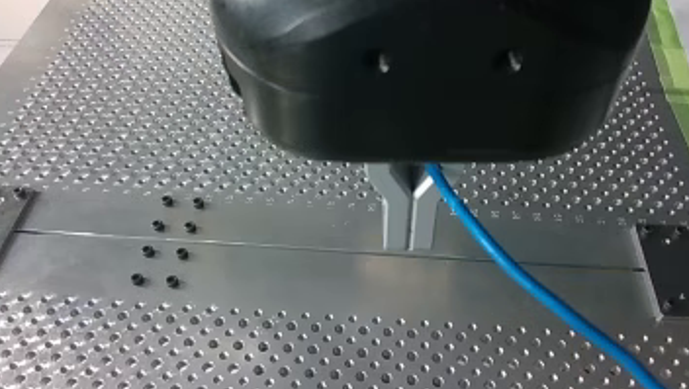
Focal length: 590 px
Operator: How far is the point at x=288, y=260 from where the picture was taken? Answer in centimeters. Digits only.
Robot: 53.5
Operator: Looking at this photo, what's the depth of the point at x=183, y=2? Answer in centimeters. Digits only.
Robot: 81.8
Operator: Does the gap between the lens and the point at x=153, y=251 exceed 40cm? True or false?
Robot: True
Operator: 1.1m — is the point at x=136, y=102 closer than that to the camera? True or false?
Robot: True
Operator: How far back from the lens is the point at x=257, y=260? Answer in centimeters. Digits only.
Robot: 53.5
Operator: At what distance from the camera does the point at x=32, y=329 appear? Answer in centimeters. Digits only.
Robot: 49.2
